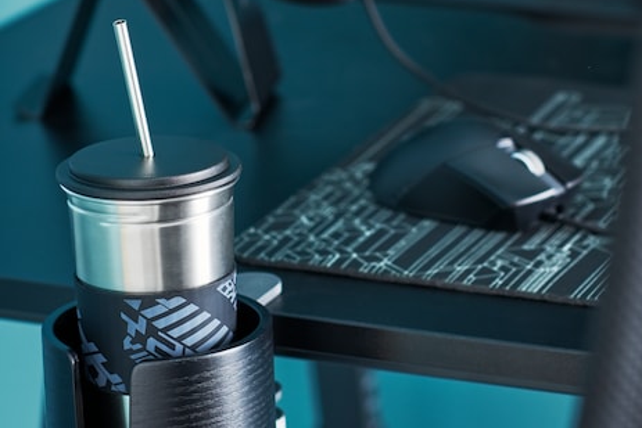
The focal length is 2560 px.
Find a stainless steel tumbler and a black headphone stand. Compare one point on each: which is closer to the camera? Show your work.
Stainless steel tumbler: at (151, 251), depth: about 114.5 cm
Black headphone stand: at (183, 28), depth: about 153.5 cm
Depths: 114.5 < 153.5
Closer: stainless steel tumbler
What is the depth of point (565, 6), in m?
1.72
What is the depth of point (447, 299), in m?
1.26
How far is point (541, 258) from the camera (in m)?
1.30
